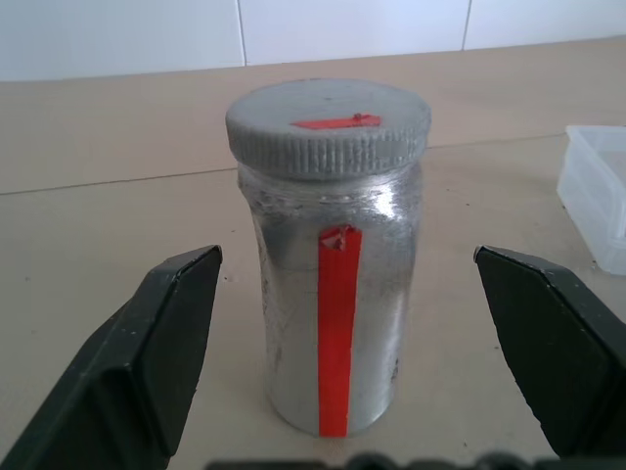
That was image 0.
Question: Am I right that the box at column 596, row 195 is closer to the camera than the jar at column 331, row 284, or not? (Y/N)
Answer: N

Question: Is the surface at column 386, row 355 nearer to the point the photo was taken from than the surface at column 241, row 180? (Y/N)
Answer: N

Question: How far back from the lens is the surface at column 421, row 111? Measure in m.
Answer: approx. 0.089 m

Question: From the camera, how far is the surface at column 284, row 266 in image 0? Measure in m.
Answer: approx. 0.098 m

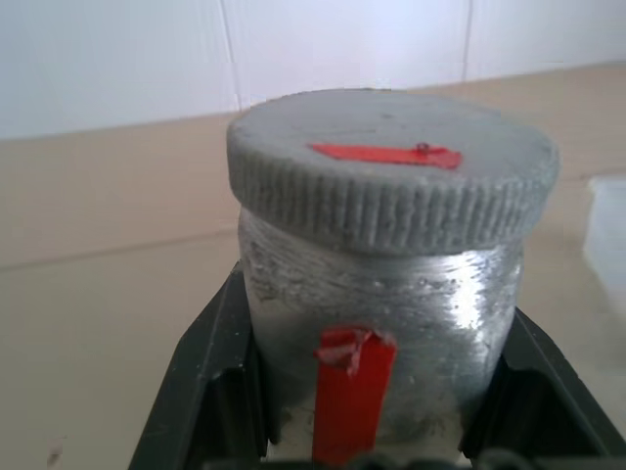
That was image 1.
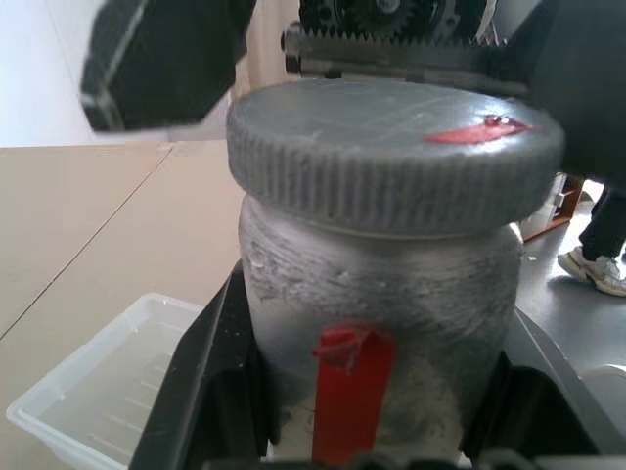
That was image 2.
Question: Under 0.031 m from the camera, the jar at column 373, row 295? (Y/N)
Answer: N

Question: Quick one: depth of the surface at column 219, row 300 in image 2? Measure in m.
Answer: approx. 0.072 m

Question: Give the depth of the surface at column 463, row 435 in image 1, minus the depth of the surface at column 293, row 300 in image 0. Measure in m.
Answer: -0.036 m

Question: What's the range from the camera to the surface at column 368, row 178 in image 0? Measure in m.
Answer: approx. 0.081 m

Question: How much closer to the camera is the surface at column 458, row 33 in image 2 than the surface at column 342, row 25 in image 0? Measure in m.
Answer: 0.494 m

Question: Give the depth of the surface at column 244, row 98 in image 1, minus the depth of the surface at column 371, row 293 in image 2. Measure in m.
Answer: 0.514 m

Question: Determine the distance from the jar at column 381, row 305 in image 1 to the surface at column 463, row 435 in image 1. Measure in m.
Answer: approx. 0.033 m

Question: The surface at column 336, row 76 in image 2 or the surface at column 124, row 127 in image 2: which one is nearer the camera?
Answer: the surface at column 124, row 127 in image 2

